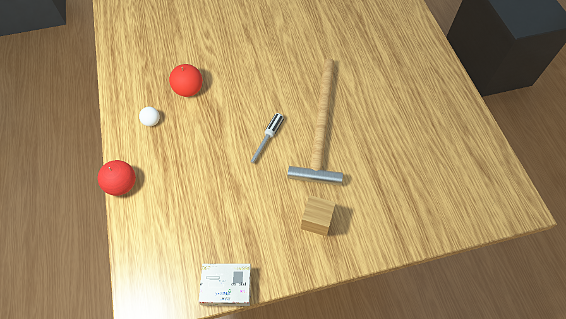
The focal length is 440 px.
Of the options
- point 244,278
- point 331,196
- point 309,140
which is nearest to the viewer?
point 244,278

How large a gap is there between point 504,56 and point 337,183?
119.9 centimetres

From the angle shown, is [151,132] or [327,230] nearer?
[327,230]

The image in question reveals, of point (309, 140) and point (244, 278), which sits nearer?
point (244, 278)

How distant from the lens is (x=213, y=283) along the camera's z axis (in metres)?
0.770

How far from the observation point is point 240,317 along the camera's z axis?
1479mm

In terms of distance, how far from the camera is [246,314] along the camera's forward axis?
1483 millimetres

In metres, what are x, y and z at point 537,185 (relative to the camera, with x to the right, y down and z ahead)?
(1.002, 0.101, 1.716)

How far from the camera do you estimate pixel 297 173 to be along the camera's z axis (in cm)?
87.9

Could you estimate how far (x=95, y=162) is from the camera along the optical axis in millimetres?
1772

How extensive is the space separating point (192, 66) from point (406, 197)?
53.9cm

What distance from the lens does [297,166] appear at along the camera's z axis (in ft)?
2.924

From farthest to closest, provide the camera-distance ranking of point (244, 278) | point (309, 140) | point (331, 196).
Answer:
point (309, 140) > point (331, 196) > point (244, 278)

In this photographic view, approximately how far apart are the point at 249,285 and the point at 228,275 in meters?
0.042

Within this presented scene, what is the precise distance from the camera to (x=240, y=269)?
78.2 cm

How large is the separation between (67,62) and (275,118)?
4.944 feet

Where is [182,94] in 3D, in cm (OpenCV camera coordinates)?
(-22.4, -14.4, 97.2)

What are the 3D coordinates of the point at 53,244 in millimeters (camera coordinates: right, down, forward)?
(-844, 312, 1604)

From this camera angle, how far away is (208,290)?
0.765m

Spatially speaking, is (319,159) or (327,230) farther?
(319,159)

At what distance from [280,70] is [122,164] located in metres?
0.423

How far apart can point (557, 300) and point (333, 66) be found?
118.3 centimetres

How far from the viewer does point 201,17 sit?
1.129 meters
